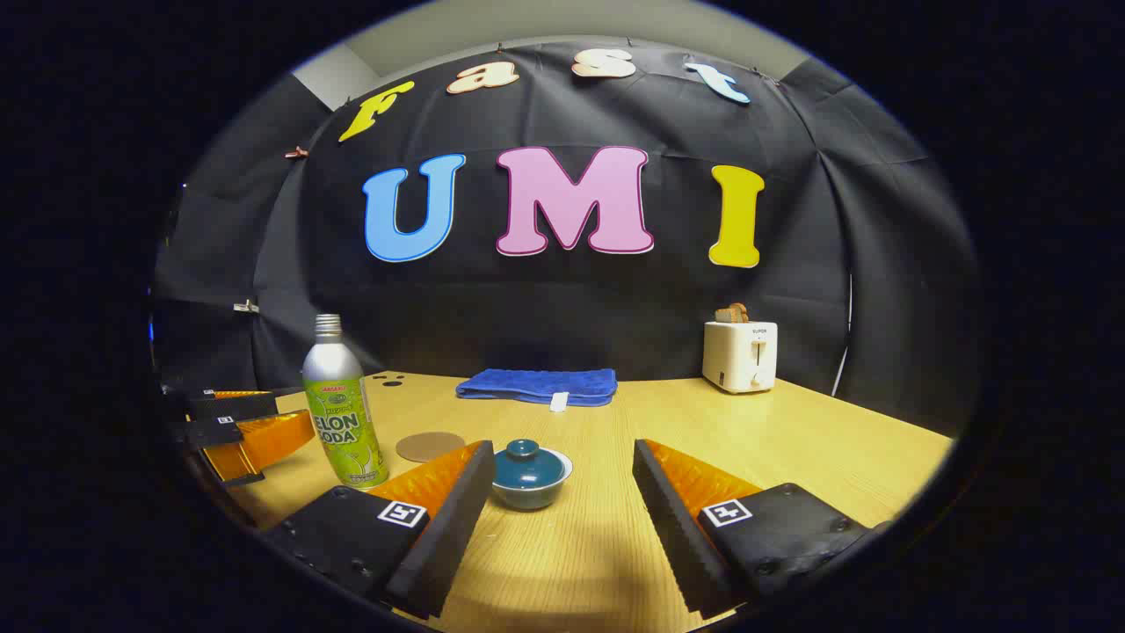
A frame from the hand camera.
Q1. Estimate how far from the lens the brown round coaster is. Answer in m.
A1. Roughly 0.315 m

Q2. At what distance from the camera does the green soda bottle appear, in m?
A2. Roughly 0.179 m

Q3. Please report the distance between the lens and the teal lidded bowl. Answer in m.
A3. Roughly 0.194 m

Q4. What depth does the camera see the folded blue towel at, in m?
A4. Roughly 0.575 m

